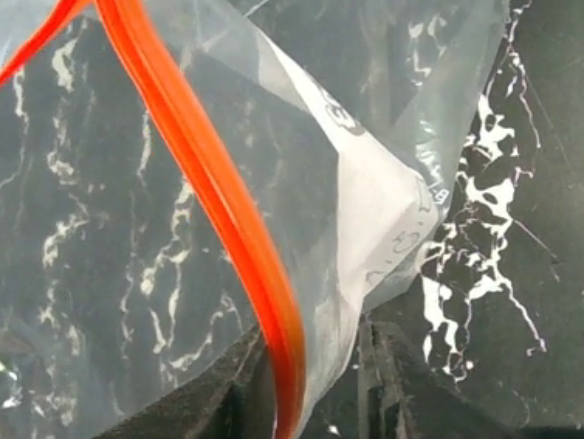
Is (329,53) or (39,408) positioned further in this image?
(39,408)

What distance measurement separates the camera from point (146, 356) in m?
0.496

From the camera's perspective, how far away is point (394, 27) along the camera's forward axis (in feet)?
1.333

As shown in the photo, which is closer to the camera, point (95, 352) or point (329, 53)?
point (329, 53)

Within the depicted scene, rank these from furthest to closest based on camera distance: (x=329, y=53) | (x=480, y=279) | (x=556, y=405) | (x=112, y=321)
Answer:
(x=112, y=321) > (x=329, y=53) > (x=480, y=279) > (x=556, y=405)

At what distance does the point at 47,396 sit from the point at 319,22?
14.18 inches

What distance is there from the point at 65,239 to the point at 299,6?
0.261 metres

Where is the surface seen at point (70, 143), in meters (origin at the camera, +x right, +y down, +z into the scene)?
(-0.173, -0.059, 0.552)

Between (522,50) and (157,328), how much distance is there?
31.0cm

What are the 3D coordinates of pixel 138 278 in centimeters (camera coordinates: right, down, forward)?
(-11.1, 4.4, 50.5)

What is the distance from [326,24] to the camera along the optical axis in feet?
1.411

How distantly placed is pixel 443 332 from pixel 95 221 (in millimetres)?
289

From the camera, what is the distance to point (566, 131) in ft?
1.158

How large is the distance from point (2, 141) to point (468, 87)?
40.5 centimetres

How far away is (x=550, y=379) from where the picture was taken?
0.347 metres

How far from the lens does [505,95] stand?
37.1cm

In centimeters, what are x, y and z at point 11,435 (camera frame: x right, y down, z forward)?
(-23.1, 17.9, 56.8)

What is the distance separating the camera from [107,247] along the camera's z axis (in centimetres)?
52.4

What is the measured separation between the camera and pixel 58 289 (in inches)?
21.62

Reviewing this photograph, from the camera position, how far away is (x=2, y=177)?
1.943 feet

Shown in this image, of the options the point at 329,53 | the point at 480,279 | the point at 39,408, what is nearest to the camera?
the point at 480,279

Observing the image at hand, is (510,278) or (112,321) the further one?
(112,321)

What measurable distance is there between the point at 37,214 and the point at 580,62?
1.396 ft
